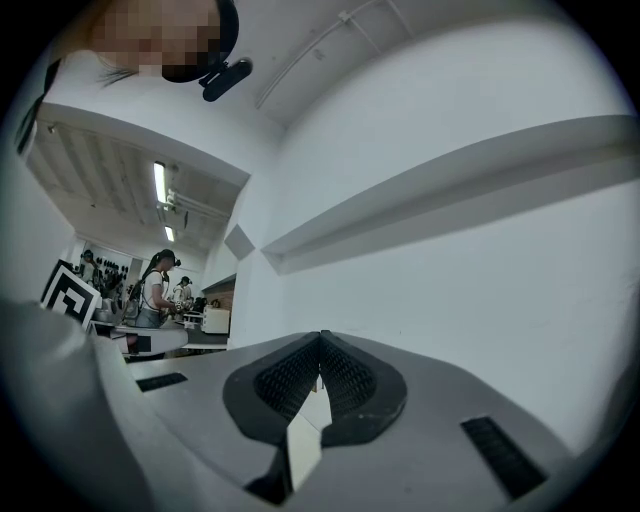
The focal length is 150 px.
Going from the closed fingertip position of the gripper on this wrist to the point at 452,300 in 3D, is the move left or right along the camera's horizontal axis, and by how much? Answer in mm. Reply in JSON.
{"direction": "right", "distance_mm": 373}

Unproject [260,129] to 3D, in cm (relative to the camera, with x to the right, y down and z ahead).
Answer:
(-63.6, -134.4, 127.5)

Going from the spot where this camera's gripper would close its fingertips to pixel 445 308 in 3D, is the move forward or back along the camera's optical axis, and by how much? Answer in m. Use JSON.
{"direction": "forward", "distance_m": 0.233}

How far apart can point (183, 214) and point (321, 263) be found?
3.95 m

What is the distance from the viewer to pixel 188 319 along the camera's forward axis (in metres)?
2.32

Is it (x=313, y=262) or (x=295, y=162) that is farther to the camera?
(x=295, y=162)

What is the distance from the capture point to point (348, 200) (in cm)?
49.8

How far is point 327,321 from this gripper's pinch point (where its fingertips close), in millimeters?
566

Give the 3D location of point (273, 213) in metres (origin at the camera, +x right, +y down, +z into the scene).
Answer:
(-0.301, -0.270, 0.931)

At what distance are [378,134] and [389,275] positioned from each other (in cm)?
53.2

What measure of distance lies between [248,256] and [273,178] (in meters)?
0.69

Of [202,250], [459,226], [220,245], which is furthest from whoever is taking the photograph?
[202,250]

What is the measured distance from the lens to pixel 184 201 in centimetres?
229.6

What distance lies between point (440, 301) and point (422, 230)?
0.753 feet

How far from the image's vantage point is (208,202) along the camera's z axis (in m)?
2.79

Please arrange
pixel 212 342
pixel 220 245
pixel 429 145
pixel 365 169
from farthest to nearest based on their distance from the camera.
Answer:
pixel 220 245 > pixel 212 342 > pixel 365 169 > pixel 429 145

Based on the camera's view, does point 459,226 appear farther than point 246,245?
No

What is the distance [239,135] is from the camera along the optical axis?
1.09 meters

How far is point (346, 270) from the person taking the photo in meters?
0.62

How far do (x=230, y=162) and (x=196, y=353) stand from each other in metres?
2.85

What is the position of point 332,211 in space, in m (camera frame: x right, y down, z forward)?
(0.046, -0.167, 0.560)

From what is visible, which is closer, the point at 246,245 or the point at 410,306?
the point at 410,306

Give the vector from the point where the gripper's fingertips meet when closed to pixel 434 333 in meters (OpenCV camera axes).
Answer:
(0.330, 0.168, 0.234)

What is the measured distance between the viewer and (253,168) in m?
1.14

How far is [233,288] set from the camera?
1.88m

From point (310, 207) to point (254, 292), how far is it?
0.60 m

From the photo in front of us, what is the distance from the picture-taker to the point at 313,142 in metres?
0.84
